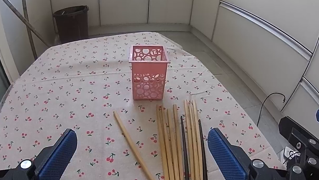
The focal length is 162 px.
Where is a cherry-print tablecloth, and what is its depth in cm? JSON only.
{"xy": [65, 98], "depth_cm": 35.4}
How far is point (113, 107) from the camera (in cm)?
34.3
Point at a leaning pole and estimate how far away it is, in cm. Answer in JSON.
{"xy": [24, 1], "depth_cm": 49.3}
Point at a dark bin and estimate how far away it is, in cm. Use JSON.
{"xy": [71, 22], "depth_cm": 91.2}
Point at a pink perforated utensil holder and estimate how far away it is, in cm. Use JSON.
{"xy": [149, 72], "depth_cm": 31.5}
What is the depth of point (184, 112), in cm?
33.7
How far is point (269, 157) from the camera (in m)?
0.233
